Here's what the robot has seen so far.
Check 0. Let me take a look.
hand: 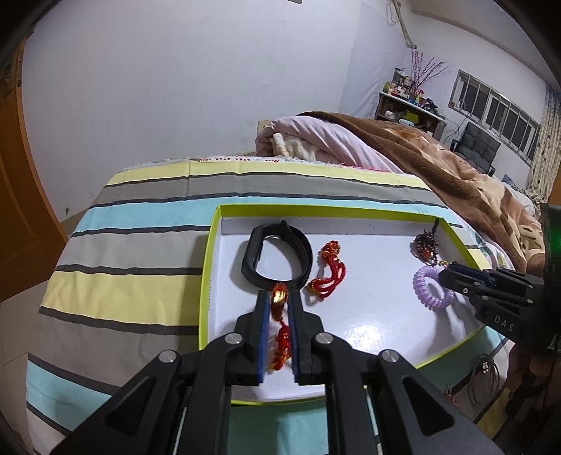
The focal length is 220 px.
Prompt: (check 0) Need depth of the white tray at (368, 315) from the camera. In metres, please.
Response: 0.152 m.

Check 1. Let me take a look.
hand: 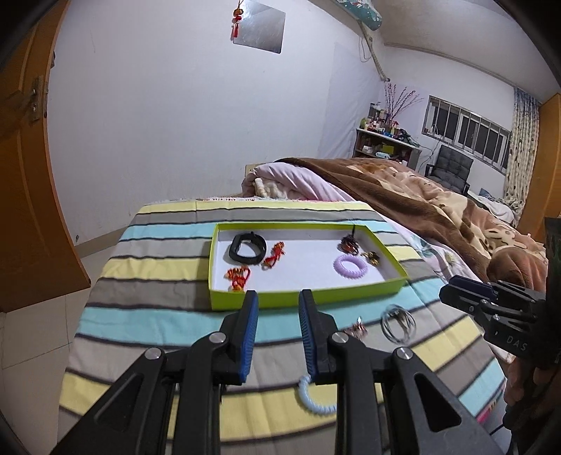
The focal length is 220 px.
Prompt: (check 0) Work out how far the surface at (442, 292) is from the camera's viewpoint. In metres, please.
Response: 0.173 m.

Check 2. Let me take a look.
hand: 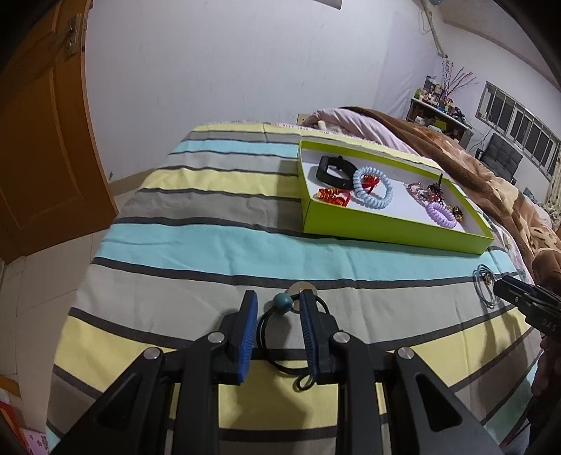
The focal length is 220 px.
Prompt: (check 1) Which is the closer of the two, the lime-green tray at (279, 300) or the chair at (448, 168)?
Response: The lime-green tray.

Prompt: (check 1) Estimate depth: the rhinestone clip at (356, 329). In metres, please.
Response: 0.230 m.

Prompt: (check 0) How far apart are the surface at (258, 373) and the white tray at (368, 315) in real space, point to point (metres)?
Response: 0.120 m.

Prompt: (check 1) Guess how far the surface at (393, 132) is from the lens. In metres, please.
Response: 2.059 m.

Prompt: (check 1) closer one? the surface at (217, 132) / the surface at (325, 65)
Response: The surface at (217, 132).

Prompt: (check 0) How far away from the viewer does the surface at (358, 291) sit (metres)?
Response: 0.167 m.

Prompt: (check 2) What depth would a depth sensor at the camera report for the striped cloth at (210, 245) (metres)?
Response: 0.163 m.

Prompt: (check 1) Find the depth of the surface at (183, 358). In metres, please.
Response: 0.067 m.

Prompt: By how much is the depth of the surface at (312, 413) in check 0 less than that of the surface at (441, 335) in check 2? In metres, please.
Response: 0.026 m.

